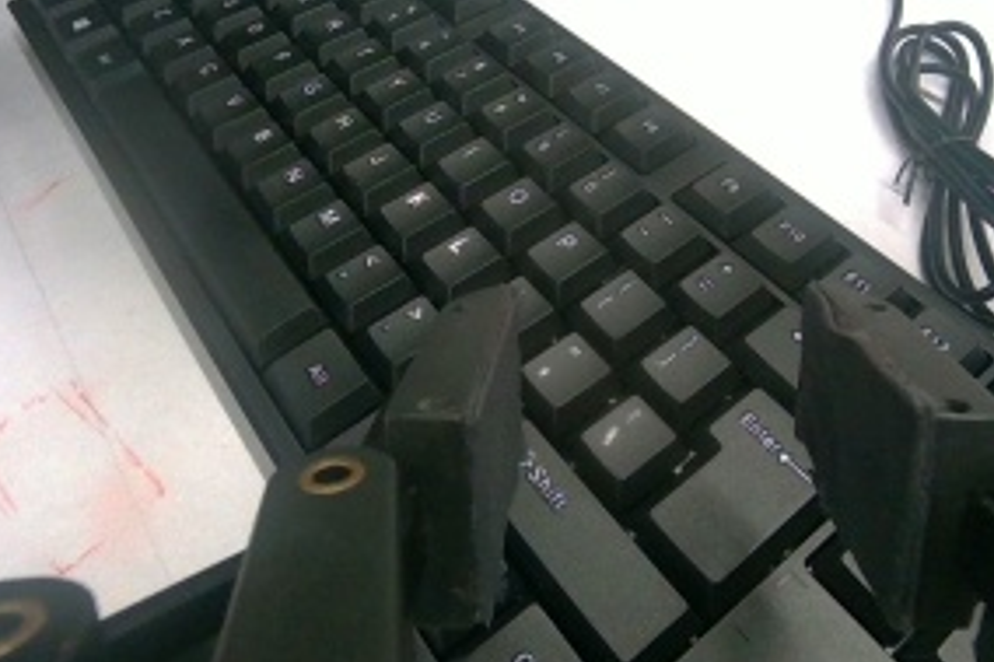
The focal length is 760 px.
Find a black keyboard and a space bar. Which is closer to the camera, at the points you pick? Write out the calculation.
Black keyboard: pixel (376, 148), depth ≈ 19.0 cm
Space bar: pixel (257, 295), depth ≈ 16.6 cm
Comparison: 16.6 < 19.0
Closer to the camera: space bar
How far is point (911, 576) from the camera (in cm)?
7.6
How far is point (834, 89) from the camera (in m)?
0.24
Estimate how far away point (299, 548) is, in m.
0.06
